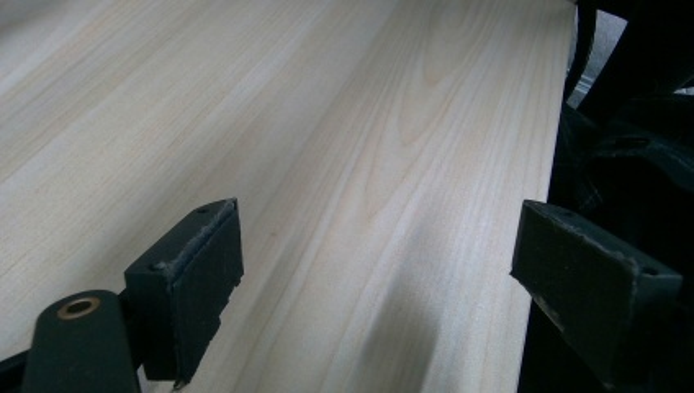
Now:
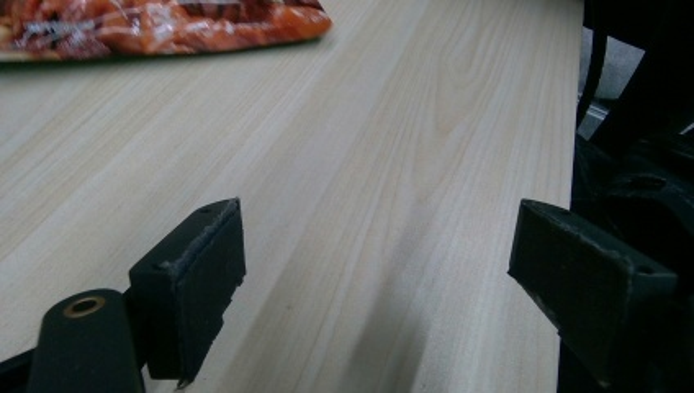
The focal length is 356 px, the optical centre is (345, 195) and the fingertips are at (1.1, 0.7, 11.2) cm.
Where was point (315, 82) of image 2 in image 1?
[306, 32]
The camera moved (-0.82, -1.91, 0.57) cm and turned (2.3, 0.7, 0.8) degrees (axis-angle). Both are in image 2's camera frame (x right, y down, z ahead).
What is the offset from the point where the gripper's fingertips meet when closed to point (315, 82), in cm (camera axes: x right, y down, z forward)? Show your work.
In image 1: (306, 32)
Lens distortion: small
With the camera's turn undone = (306, 32) rotated by (-2.3, -0.7, -0.8) degrees = (300, 49)
Shift in y = 49 − 82 = -33 px
Pixels from centre = 49 − 195 = -146 px
Depth = (focal length × move down − pixels from centre × move ahead) ÷ shift = (356 × (-1.91) − (-146) × 0.57) ÷ (-33) = (-679.96 − (-83.22)) ÷ (-33) = -596.74 ÷ (-33) = 18.1 cm
Right of the camera = (x − centre x) × depth ÷ focal length = (315 − 345) × 18.1 ÷ 356 = -1.5 cm
Down from the camera = (y − centre y) × depth ÷ focal length = (82 − 195) × 18.1 ÷ 356 = -5.7 cm
From the fingertips = (right, down, depth) − fingertips = (-1.5, -5.7, 18.1) − (1.1, 0.7, 11.2) = (-2.6, -6.4, 6.9) cm
If I closed now, would that point be between the fingertips? no
